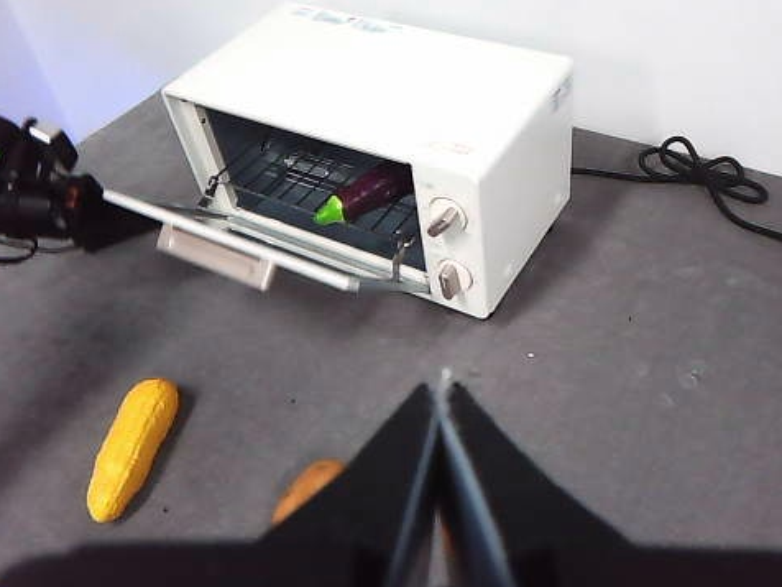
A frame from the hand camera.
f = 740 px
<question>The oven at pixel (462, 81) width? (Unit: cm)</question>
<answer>roughly 42.9 cm</answer>
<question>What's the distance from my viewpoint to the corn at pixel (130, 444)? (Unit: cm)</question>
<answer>roughly 63.6 cm</answer>
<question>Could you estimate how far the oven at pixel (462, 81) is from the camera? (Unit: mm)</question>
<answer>roughly 698 mm</answer>
